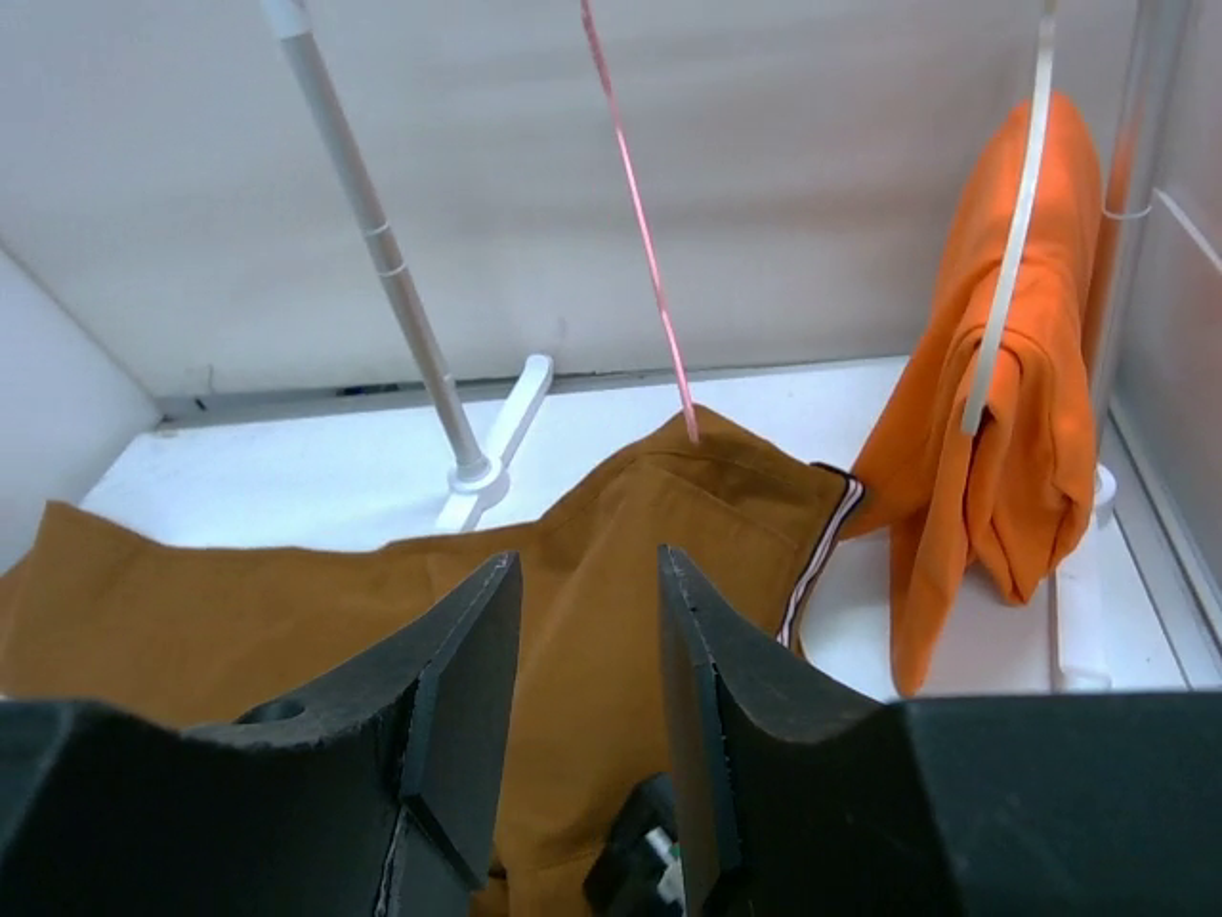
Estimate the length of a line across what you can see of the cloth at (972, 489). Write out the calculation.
Real size ≈ 33.4 cm
Edges: (895, 684), (1099, 172)
Apparent size = sqrt((1099 - 895)^2 + (684 - 172)^2) = 551 px
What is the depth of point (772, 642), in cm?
9.4
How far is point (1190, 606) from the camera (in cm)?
51.1
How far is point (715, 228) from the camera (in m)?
0.742
